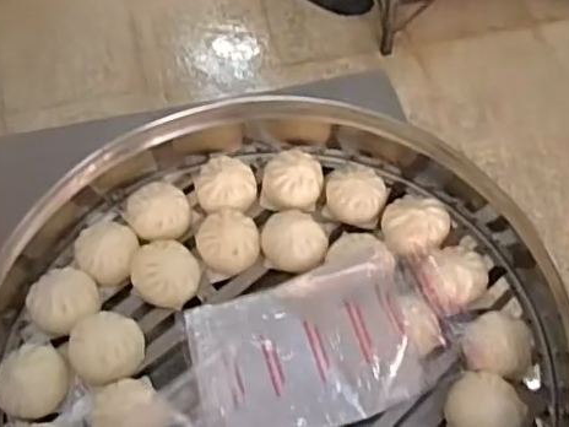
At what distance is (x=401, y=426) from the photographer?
0.699 meters

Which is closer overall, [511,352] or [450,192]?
[511,352]

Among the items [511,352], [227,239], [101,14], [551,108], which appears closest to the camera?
[511,352]

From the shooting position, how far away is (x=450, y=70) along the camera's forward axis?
227.0 cm

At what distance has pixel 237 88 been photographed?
2.294m

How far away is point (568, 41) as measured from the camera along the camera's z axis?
2.518 meters

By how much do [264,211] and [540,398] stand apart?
35.3cm

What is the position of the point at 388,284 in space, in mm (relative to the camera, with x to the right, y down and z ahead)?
(102, 69, 711)

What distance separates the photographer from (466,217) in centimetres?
82.6

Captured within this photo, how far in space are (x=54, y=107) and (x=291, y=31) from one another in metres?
0.803

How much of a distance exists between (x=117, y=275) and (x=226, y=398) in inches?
7.04

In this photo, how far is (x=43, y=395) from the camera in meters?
0.692

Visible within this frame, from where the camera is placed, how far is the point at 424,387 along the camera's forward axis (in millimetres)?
699

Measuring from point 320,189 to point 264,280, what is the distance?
0.120 meters

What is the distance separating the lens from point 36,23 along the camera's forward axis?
256.2 cm

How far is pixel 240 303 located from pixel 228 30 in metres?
1.822

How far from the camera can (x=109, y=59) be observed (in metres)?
2.379

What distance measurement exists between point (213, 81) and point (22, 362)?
1.700m

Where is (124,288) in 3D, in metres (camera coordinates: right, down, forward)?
(-0.171, 0.080, 0.783)

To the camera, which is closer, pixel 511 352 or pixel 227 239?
pixel 511 352

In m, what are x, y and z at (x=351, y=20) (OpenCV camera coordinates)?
(0.226, -0.653, 2.454)

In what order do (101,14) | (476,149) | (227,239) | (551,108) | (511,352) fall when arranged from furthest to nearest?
1. (101,14)
2. (551,108)
3. (476,149)
4. (227,239)
5. (511,352)
